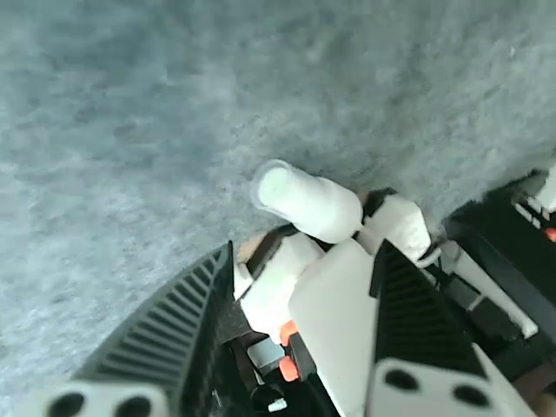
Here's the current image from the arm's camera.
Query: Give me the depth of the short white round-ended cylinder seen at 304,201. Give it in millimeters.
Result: 145 mm, roughly.
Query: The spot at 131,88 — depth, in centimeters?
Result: Roughly 9.7 cm.
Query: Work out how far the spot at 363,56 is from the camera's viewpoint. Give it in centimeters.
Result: Depth: 11.9 cm.
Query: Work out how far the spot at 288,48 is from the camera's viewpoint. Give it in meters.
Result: Close to 0.107 m.
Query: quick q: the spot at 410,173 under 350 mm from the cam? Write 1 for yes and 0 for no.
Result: 1
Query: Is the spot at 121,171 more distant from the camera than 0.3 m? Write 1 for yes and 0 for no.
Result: 0
